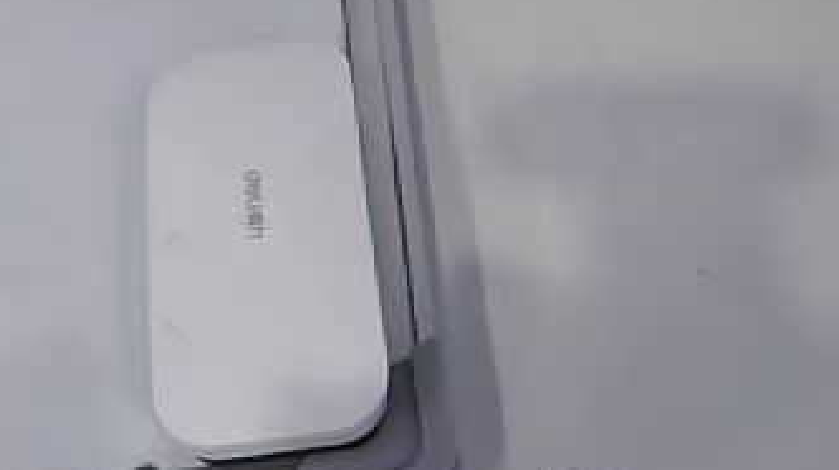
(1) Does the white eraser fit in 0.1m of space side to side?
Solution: Yep.
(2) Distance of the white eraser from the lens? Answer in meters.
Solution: About 0.329m.
